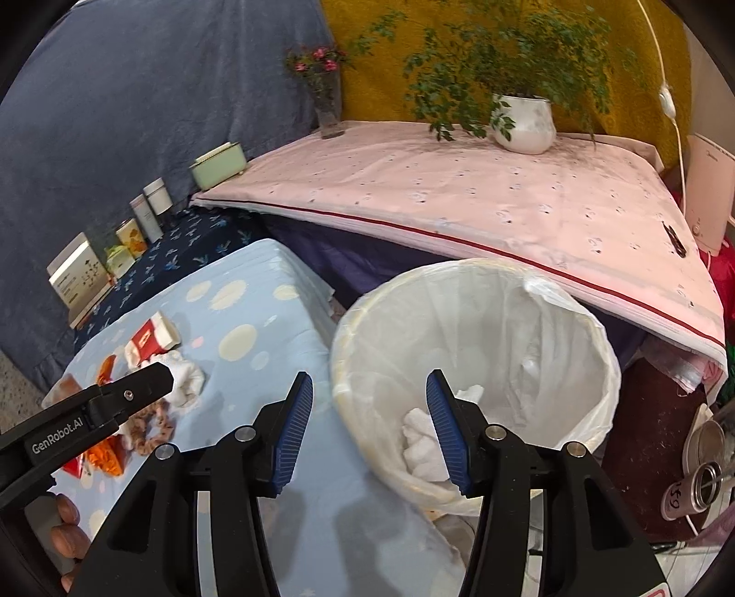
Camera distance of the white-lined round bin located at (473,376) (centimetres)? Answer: roughly 39.3 centimetres
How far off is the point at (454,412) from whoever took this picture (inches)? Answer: roughly 3.5 inches
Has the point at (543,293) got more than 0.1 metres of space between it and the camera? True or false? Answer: true
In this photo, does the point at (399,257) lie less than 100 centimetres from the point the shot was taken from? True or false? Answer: true
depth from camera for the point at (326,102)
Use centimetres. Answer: roughly 90.4 centimetres
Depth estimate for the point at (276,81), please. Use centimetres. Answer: roughly 84.0 centimetres
